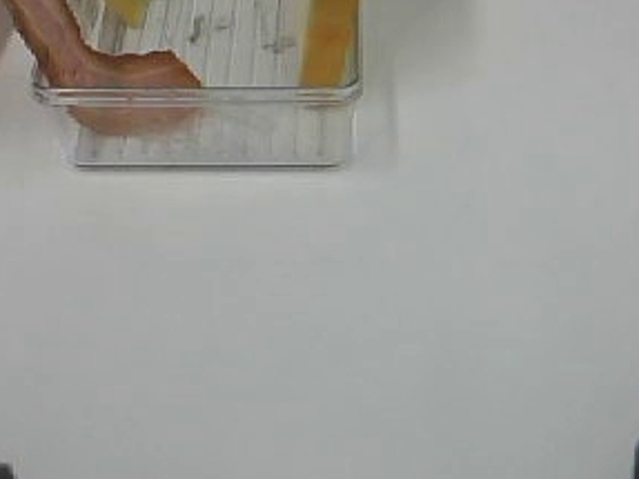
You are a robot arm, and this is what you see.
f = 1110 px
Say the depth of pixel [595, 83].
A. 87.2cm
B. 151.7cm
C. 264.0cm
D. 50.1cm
D
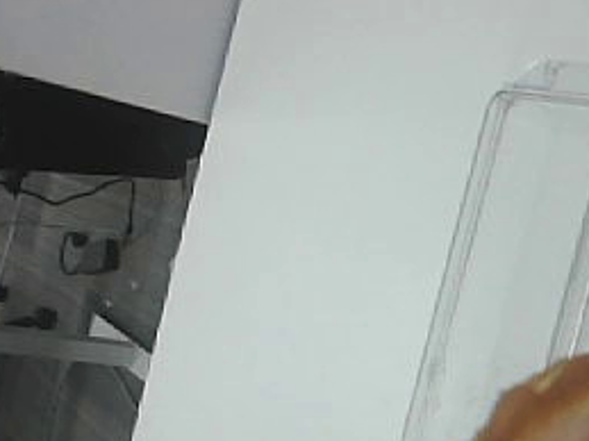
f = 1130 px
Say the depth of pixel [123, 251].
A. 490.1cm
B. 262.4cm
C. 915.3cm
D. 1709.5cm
B
